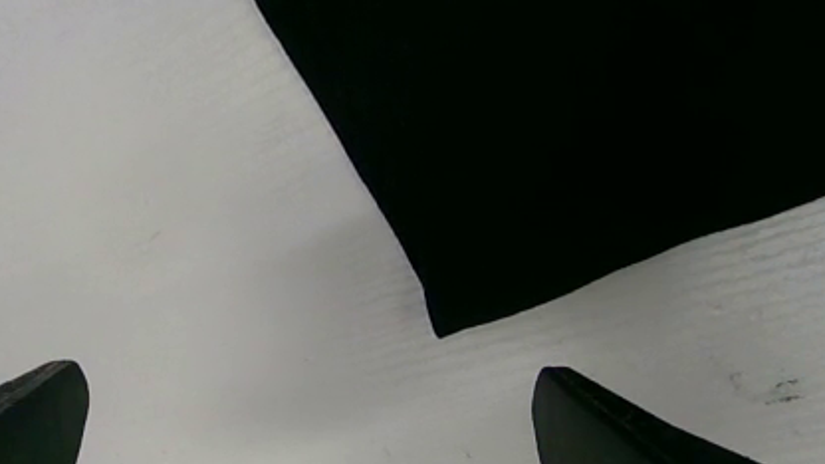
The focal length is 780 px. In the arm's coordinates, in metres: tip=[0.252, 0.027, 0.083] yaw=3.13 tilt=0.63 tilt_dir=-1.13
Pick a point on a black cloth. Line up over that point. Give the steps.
Black cloth: pixel (593, 38)
Where the gripper would land: (397, 271)
Gap right in the picture ≈ 0.045 m
Gap up in the picture ≈ 0.063 m
Picture right, in the arm's axes = (cos(yaw), sin(yaw)) = (cos(3.13), sin(3.13)) = (-1.000, 0.012)
Picture up, in the arm's axes = (-sin(yaw), cos(yaw)) = (-0.012, -1.000)
Move = gap right × picture right + gap up × picture up = 0.045 × (-1.000, 0.012) + 0.063 × (-0.012, -1.000) = (-0.046, -0.062) m
Target = tip + move = (0.252, 0.027) + (-0.046, -0.062) = (0.206, -0.035) m
Distance to move = √((-0.046)² + (-0.062)²) = 0.077 m
Lined up already (within 0.02 m)? 0.077 ≥ 0.02, so no
